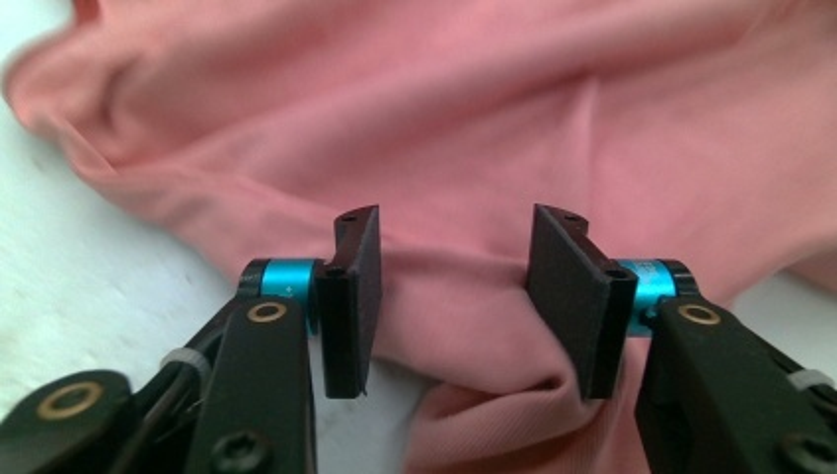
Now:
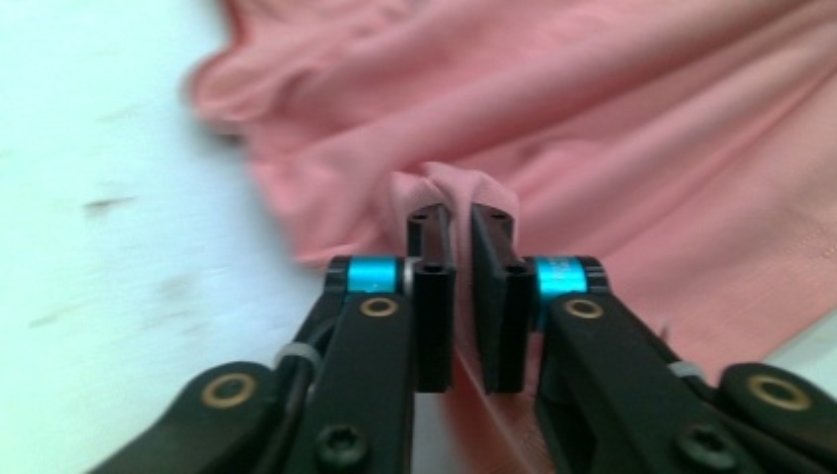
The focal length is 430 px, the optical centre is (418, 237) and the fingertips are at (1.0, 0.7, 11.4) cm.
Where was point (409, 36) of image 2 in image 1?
[274, 15]
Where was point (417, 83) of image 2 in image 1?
[293, 74]
